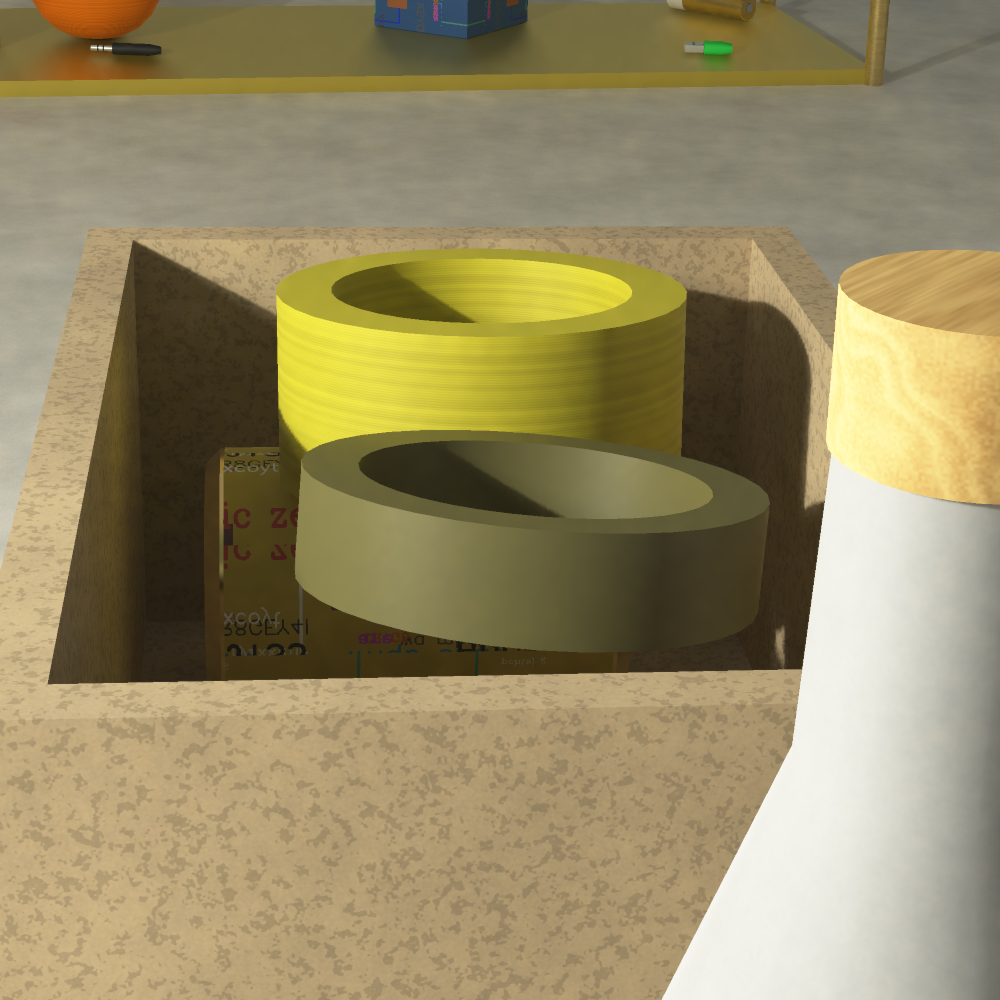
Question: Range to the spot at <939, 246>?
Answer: 1.103 metres

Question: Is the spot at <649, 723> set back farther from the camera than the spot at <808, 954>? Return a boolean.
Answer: True

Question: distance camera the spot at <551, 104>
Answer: 1.368 metres

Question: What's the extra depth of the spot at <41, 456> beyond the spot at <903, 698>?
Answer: 0.255 metres

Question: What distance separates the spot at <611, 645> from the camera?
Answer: 0.456 metres

